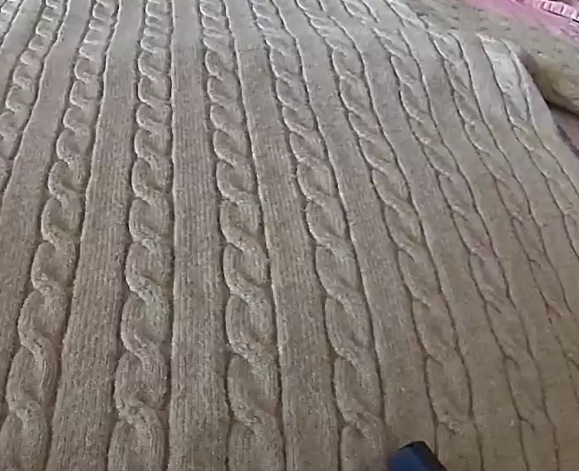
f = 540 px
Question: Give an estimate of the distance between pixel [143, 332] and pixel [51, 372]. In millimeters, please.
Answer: 24 millimeters.

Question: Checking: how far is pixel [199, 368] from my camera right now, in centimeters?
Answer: 12.0 centimeters.

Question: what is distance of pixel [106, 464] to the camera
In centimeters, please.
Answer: 10.1 centimeters.

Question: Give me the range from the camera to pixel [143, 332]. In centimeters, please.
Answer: 12.5 centimeters.

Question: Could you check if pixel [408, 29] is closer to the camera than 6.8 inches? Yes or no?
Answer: No.

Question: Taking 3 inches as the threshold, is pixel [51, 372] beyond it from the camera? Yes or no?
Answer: Yes.

